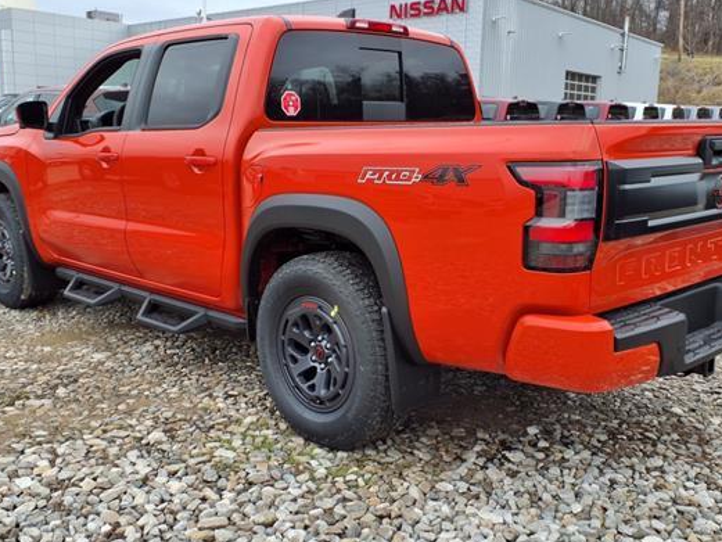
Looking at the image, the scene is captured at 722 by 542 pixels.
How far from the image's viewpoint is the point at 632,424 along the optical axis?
357 cm

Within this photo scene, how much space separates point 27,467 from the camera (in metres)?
3.22

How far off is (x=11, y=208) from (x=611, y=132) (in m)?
4.49

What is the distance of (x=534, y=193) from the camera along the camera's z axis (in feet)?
8.04

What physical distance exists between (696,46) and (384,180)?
77473 mm

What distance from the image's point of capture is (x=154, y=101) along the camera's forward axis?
4.13 metres

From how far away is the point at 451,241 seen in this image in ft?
8.82

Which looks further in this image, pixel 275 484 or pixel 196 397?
pixel 196 397

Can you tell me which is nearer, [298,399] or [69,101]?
[298,399]

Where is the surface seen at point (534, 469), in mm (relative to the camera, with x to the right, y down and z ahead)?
(726, 830, 3152)

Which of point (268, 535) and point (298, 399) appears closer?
point (268, 535)

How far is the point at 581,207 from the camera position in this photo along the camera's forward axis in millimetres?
2401

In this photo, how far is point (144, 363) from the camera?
14.8ft

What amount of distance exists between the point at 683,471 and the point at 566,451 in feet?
1.58

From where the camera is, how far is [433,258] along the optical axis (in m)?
2.76

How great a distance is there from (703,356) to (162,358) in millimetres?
3061

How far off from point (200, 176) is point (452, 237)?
61.2 inches

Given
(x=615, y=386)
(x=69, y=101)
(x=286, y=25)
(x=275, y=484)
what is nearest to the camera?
(x=615, y=386)

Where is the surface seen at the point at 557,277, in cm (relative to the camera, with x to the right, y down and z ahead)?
(64, 2, 245)

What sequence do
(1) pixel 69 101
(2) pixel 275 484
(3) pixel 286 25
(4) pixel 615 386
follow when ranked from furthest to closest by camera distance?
(1) pixel 69 101 > (3) pixel 286 25 > (2) pixel 275 484 > (4) pixel 615 386

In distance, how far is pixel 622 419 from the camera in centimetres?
364

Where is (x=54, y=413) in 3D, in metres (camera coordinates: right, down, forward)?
(-1.51, 0.70, 3.78)

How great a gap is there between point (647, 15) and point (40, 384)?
2995 inches
